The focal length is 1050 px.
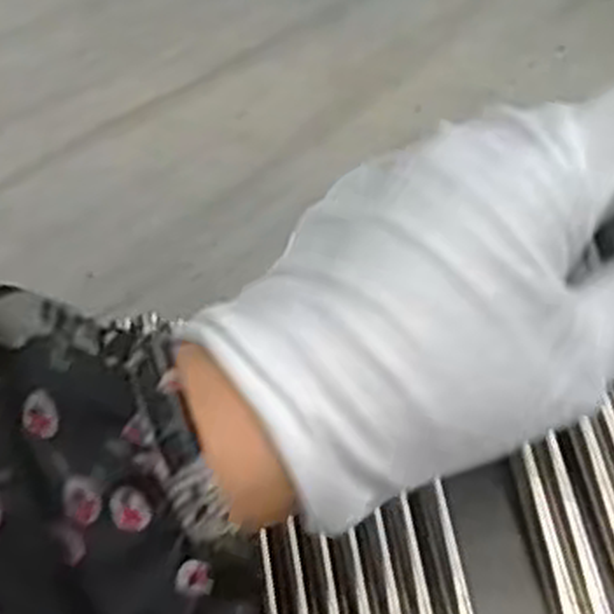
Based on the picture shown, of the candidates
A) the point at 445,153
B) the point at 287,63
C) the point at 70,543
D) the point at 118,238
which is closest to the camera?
the point at 70,543

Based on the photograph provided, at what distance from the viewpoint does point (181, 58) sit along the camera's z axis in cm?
39.2

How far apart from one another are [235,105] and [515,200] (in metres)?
0.19

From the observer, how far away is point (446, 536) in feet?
0.96

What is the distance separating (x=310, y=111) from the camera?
1.234ft

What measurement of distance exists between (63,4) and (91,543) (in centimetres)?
27.7

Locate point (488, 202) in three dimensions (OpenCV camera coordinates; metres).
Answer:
(0.037, -0.022, 0.213)

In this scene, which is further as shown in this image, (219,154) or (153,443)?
(219,154)

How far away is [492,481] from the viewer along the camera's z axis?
0.982 ft

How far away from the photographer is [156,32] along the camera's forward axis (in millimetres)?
399

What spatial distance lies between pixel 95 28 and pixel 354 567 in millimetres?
230

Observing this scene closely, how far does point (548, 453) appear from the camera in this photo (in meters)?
0.30

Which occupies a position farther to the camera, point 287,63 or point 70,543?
point 287,63

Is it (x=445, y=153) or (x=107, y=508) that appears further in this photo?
(x=445, y=153)

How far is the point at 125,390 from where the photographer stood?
206mm

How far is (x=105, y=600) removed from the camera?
0.634 feet

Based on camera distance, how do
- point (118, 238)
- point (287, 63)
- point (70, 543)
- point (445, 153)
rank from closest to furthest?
point (70, 543) → point (445, 153) → point (118, 238) → point (287, 63)

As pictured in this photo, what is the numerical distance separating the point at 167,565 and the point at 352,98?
223 mm

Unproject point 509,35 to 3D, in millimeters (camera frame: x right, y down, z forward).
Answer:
(78, -104, 392)

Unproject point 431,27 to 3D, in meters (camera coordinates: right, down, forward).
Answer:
(0.048, -0.107, 0.394)

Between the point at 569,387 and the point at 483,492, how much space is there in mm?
89

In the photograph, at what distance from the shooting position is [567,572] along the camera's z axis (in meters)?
0.28

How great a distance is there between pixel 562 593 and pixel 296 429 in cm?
11.9
